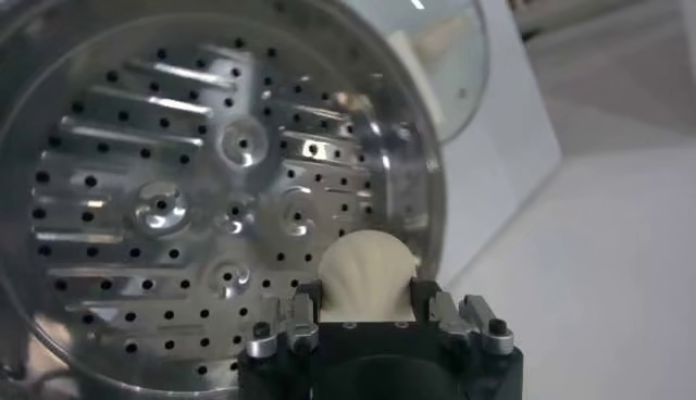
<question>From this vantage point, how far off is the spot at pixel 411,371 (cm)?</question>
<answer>It's roughly 12.8 centimeters from the lens.</answer>
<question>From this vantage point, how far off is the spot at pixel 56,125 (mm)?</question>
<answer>Close to 217 millimeters.</answer>
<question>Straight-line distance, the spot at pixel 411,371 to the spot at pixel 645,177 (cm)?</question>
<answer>The distance is about 63.1 centimeters.</answer>
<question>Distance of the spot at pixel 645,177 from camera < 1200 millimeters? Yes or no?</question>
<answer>yes</answer>
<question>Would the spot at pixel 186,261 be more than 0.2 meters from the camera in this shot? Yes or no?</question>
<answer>yes</answer>
